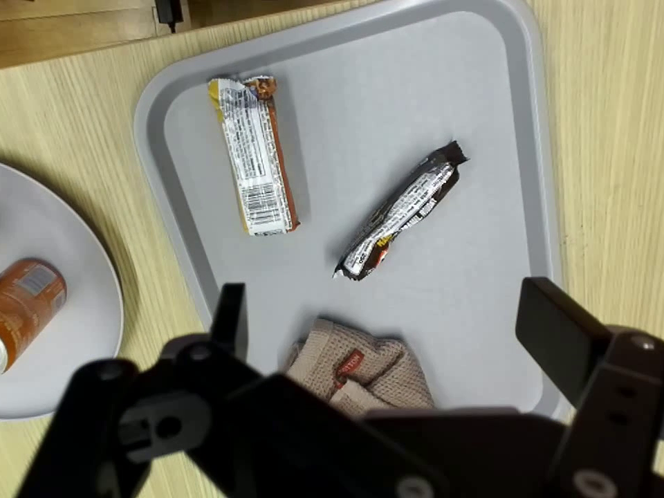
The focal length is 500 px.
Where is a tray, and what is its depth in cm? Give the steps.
Position in the image: (335, 173)
Edges: (167, 232), (554, 202)
Apparent span = sqrt((554 - 167)^2 + (232 - 202)^2) = 388 px
Real span ≈ 30.8 cm
Distance from the camera = focal length * real span / apparent span = 500 * 30.8 / 388 = 39.7 cm
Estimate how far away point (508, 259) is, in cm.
42.8
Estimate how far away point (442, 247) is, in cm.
42.6
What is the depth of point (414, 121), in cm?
38.9
